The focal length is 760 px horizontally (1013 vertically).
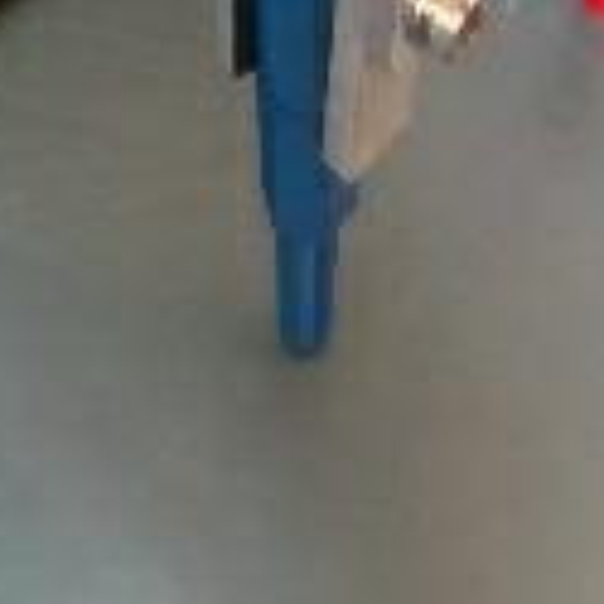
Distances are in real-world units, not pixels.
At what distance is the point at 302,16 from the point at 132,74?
0.466 ft

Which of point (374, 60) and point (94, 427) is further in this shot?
point (94, 427)

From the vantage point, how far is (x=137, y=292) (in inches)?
8.69

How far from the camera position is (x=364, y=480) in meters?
0.199

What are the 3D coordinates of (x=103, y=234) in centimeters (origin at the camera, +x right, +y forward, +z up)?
(-6.1, 22.9, 1.6)

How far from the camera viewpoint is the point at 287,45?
13.6 centimetres

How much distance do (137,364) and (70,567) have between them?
45mm

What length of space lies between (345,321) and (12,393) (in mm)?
94

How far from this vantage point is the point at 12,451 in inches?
7.83

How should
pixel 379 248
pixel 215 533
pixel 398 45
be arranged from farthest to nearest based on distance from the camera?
1. pixel 379 248
2. pixel 215 533
3. pixel 398 45

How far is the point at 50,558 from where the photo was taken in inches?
7.39

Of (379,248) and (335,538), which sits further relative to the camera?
(379,248)

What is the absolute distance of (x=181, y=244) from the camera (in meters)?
0.228

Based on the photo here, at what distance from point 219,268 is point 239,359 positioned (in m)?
0.024

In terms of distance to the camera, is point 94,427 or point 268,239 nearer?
point 94,427

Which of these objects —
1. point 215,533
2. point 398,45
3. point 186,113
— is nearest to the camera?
point 398,45

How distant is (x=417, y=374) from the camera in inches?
8.33

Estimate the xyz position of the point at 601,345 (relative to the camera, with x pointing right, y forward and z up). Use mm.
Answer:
(83, 217, -9)

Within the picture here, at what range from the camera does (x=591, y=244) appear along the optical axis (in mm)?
231

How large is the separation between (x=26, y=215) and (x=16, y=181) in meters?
0.012

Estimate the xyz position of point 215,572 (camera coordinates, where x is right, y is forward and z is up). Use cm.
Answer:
(-2.1, 18.7, -4.9)

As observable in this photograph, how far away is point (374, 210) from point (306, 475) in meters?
0.069

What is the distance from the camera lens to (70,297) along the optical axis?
0.219 m
